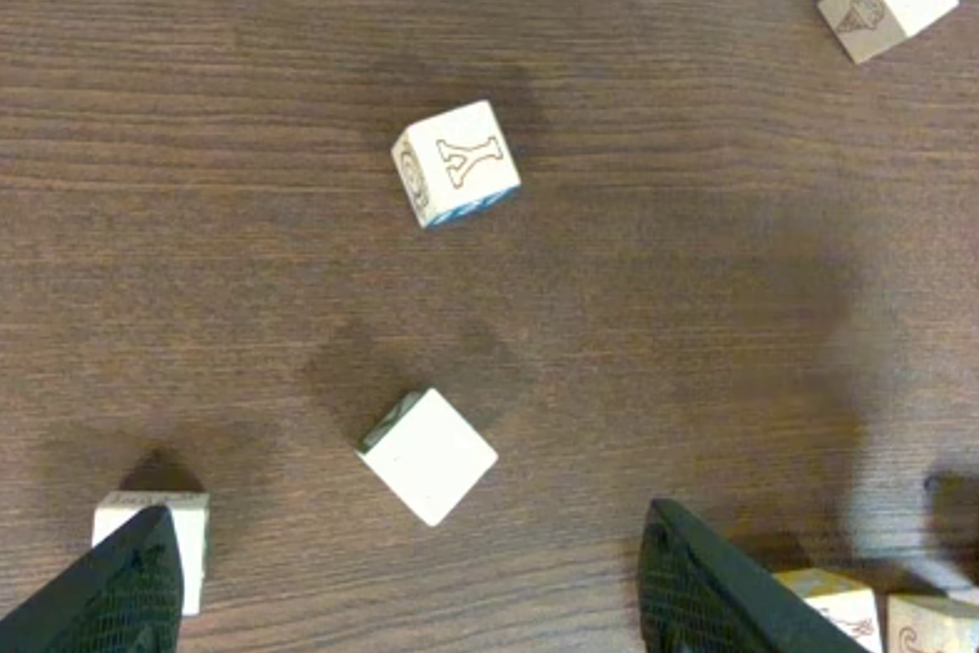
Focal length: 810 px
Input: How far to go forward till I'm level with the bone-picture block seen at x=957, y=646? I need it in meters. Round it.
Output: Projected onto the approach axis, the distance from the fingertips to the bone-picture block seen at x=957, y=646 comes to 0.12 m.
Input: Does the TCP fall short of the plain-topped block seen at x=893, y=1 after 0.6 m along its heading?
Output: No.
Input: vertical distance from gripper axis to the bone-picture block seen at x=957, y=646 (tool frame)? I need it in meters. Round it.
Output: Measured in the wrist cam image, the bone-picture block seen at x=957, y=646's vertical distance from the end effector's aim line is 0.17 m down.
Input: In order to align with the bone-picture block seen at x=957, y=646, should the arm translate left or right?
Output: To center on the bone-picture block seen at x=957, y=646, the arm must translate right.
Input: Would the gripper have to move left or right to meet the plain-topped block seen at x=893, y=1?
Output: For alignment with the plain-topped block seen at x=893, y=1, the direction of travel is right.
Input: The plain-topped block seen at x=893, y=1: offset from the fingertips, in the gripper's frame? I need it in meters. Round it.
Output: In the end effector's own frame, reaching the plain-topped block seen at x=893, y=1 takes a move of 0.18 m right, 0.03 m up and 0.25 m forward.
